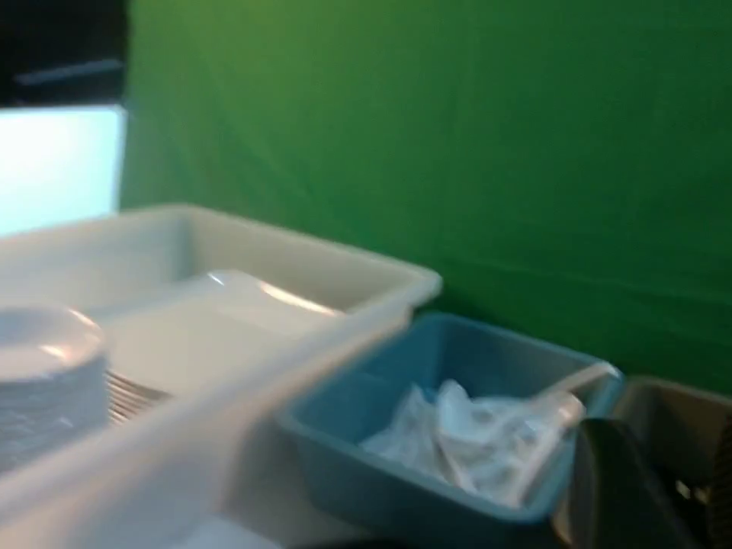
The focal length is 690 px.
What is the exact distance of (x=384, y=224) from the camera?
772 mm

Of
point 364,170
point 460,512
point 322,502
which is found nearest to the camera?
point 460,512

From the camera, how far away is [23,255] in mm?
745

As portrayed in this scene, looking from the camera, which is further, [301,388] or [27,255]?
[27,255]

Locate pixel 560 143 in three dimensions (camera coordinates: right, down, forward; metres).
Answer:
(0.185, -0.124, 0.648)

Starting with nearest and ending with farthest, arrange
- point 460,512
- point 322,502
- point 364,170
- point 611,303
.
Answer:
point 460,512 < point 322,502 < point 611,303 < point 364,170

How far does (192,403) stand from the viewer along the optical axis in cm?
45.3

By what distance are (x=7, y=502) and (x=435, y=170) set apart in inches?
19.56

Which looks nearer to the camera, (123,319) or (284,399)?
(284,399)

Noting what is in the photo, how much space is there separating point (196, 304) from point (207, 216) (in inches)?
6.16

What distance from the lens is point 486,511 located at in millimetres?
447

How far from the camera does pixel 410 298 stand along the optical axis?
68.1 cm

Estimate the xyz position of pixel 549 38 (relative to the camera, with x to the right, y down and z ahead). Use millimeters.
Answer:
(169, -218, 632)

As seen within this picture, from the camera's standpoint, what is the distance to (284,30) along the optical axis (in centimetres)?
78.4

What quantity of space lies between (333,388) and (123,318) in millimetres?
241

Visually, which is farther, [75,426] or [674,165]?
[674,165]

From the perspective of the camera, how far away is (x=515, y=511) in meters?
0.451

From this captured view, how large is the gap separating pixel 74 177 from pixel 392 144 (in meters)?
0.520

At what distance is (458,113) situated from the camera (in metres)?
0.696

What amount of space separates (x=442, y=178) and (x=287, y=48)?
0.766 feet

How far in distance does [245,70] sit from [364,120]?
0.169m

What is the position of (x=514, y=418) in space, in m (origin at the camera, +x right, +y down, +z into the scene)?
(0.141, 0.138, 0.649)

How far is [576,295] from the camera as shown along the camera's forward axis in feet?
2.218
